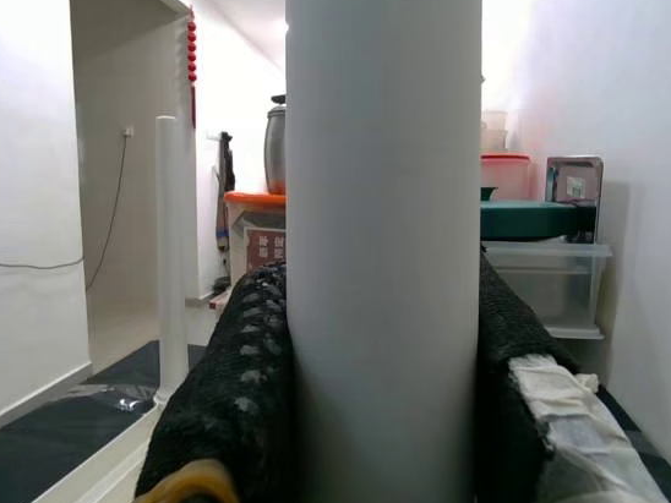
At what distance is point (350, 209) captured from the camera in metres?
0.062

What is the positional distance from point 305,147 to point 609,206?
35.18 inches

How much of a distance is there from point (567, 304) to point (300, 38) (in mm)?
867

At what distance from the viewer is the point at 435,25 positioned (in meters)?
0.061

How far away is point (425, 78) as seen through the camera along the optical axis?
0.061 meters

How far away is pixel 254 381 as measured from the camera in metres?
0.058

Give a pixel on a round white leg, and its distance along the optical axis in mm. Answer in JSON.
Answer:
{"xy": [382, 257], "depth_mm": 62}

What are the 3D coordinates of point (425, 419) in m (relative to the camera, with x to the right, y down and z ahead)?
(0.012, 0.022, 0.065)

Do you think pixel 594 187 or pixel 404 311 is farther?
pixel 594 187

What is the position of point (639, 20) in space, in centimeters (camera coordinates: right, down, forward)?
(46.6, -35.5, 76.3)

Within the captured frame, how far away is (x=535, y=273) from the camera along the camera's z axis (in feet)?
2.707

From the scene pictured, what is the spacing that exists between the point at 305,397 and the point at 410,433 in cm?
1.5

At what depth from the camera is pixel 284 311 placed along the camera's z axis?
0.235 feet

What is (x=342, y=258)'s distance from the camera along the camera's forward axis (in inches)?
2.49

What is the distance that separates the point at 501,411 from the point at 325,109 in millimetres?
44

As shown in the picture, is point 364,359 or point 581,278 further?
point 581,278

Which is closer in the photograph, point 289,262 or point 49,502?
point 289,262

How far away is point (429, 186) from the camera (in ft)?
0.204
